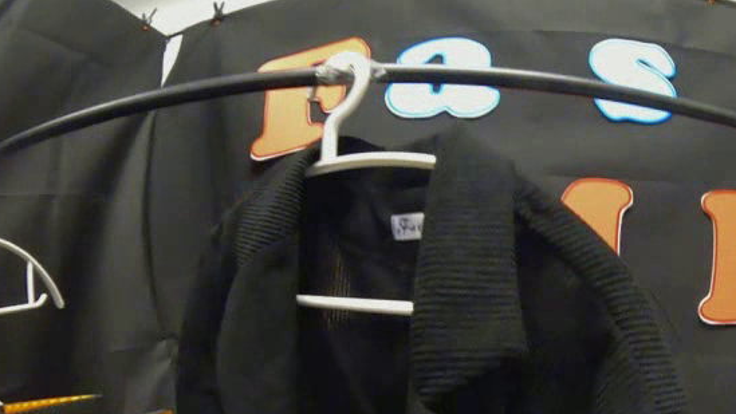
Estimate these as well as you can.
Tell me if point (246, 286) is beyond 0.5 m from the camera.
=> no
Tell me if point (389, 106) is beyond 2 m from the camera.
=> no
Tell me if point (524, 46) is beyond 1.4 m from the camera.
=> no
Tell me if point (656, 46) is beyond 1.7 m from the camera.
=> no
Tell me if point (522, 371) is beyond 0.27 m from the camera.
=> no
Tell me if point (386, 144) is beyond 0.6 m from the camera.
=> yes
